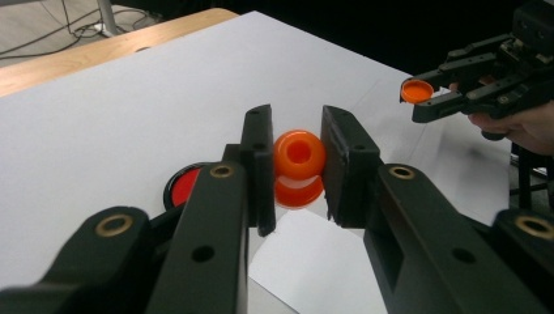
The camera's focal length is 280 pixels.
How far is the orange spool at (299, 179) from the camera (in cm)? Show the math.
Physical size ~ 2.8 cm
Opposite edges: (299, 130), (299, 207)
Apparent size = 207 - 130 = 77 px
Depth = focal length * physical size / apparent size = 280 * 2.8 / 77 = 10.2 cm
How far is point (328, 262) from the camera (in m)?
0.23
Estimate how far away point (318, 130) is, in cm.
34.1
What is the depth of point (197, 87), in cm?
36.5
